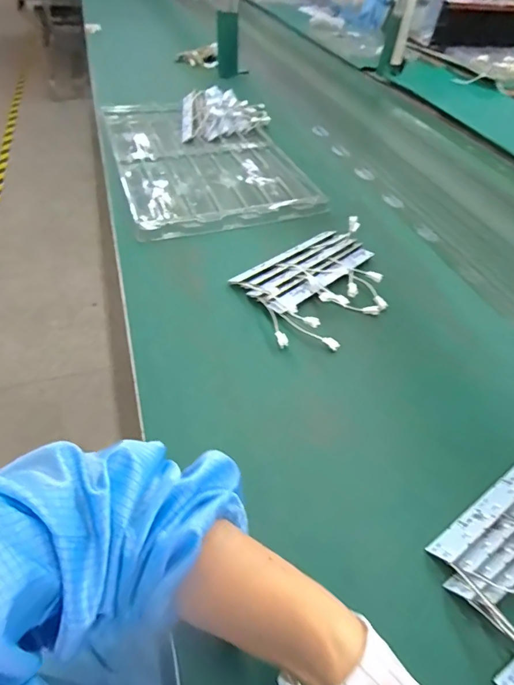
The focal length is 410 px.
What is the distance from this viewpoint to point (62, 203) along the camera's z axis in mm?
1751

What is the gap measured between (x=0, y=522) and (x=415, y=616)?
30.1 centimetres

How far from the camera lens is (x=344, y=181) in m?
0.76

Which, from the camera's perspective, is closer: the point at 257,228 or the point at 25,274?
the point at 257,228

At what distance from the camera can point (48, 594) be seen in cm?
22.7

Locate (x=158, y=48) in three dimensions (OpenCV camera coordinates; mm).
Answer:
(-319, -948, 1326)

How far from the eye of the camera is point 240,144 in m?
0.84

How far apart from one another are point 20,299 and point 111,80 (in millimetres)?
851

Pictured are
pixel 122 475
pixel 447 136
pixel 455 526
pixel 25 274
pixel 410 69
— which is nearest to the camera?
pixel 122 475

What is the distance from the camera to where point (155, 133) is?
2.828 ft

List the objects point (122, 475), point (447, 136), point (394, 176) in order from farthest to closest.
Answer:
point (447, 136)
point (394, 176)
point (122, 475)

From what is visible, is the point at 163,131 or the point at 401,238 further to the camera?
the point at 163,131

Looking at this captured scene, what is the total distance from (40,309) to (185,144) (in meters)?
1.03

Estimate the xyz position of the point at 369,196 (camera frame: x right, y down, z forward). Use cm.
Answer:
(20.0, -26.0, 73.3)

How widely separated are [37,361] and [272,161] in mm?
995

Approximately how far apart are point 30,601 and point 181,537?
81 millimetres

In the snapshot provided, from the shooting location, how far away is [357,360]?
48.4 centimetres

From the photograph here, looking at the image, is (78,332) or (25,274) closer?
(78,332)

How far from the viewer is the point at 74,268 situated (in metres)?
1.62

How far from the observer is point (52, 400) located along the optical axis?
1308mm

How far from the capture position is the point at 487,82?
1241 mm

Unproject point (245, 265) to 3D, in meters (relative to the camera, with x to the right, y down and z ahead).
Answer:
(-0.016, -0.111, 0.589)

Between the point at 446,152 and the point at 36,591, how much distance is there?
1.04 metres
